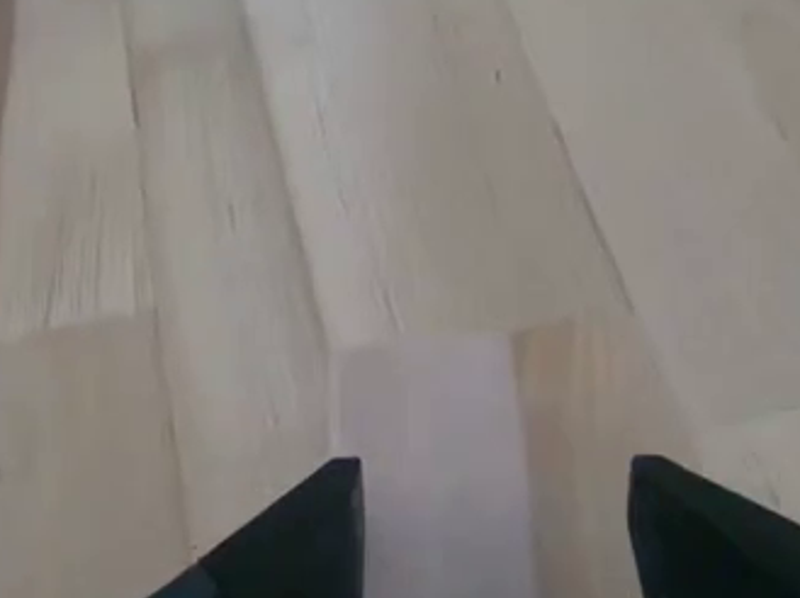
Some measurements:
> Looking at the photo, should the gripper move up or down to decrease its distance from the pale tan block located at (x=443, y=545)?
down
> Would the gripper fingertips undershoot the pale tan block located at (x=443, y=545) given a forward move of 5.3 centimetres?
no
